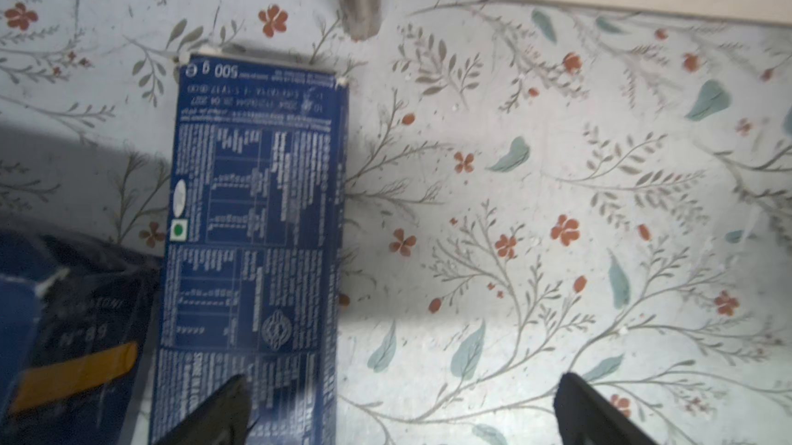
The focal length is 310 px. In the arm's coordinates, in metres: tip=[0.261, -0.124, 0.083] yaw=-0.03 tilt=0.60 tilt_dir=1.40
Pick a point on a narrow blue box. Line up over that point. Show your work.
Narrow blue box: at (250, 274)
Going straight down, the gripper lands at: (389, 332)
Gap right in the picture ≈ -0.059 m
Gap up in the picture ≈ 0.031 m
Picture right, in the arm's axes = (cos(yaw), sin(yaw)) = (cos(-0.03), sin(-0.03)) = (1.000, -0.030)
Picture up, in the arm's axes = (-sin(yaw), cos(yaw)) = (0.030, 1.000)
Move = gap right × picture right + gap up × picture up = -0.059 × (1.000, -0.030) + 0.031 × (0.030, 1.000) = (-0.058, 0.033) m
Goal = tip + move = (0.261, -0.124) + (-0.058, 0.033) = (0.203, -0.091) m
Distance to move = √((-0.058)² + 0.033²) = 0.067 m
Already lined up (within 0.02 m)? 0.067 ≥ 0.02, so no
